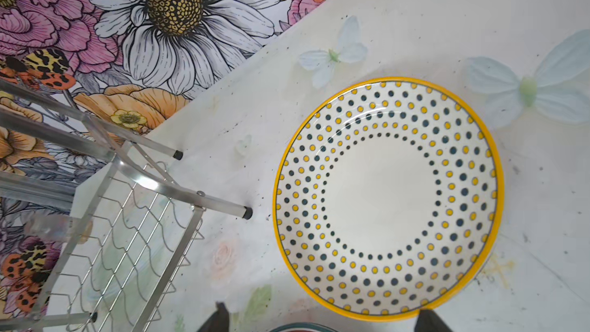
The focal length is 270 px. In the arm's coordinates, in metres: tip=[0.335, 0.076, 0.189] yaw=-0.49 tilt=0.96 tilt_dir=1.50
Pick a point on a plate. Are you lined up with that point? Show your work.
Plate: at (387, 191)
Spot straight below the gripper: (430, 300)
Gap right in the image: about -0.024 m
Gap up in the image: about 0.092 m
Image right, in the arm's axes = (cos(yaw), sin(yaw)) = (cos(-0.49), sin(-0.49)) = (0.882, -0.471)
Image up, in the arm's axes = (-sin(yaw), cos(yaw)) = (0.471, 0.882)
Move = gap right * image right + gap up * image up = -0.024 * (0.882, -0.471) + 0.092 * (0.471, 0.882) = (0.022, 0.092) m
Target = tip + move = (0.335, 0.076) + (0.022, 0.092) = (0.357, 0.168) m
Distance to move = sqrt(0.022^2 + 0.092^2) = 0.095 m
Lined up (within 0.02 m)? 0.095 >= 0.02, so no
